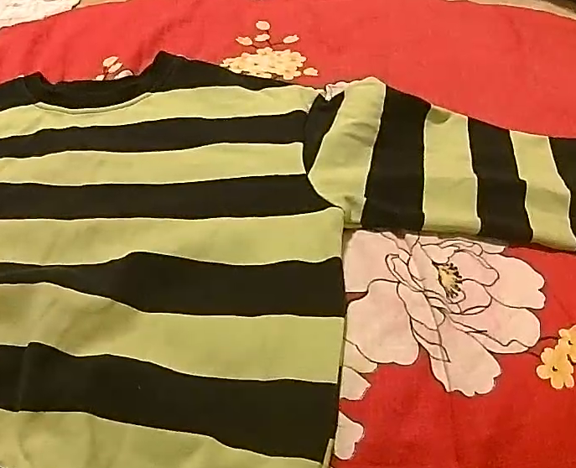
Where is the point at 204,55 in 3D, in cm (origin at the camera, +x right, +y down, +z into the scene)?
(-8.0, -19.5, 53.1)

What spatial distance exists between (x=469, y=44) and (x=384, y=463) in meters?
0.497

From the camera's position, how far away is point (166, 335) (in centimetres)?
29.5

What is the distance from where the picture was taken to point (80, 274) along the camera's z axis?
1.056ft

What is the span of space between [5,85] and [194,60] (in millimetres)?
203

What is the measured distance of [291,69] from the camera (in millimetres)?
513

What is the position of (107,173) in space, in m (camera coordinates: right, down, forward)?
(-0.143, -0.052, 0.399)

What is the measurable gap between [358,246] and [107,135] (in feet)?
0.798

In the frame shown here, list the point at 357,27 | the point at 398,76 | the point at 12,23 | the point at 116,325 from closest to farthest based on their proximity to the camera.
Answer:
the point at 116,325
the point at 398,76
the point at 357,27
the point at 12,23

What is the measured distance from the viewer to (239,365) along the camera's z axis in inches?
11.06

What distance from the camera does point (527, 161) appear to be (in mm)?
418

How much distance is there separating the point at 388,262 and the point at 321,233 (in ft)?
0.157

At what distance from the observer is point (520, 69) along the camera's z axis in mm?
532

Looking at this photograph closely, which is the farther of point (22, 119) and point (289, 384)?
point (22, 119)

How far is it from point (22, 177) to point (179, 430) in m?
0.270

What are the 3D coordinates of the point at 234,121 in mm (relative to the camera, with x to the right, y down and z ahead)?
(-43, -98, 440)

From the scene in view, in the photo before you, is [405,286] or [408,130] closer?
[405,286]

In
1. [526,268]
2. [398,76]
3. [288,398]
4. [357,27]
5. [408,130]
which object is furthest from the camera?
[357,27]

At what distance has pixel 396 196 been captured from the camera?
1.225 ft

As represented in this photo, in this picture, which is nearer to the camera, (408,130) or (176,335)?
(176,335)

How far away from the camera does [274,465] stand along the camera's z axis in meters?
0.240

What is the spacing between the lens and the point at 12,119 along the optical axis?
45.6cm

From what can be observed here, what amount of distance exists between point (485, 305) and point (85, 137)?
1.152 feet
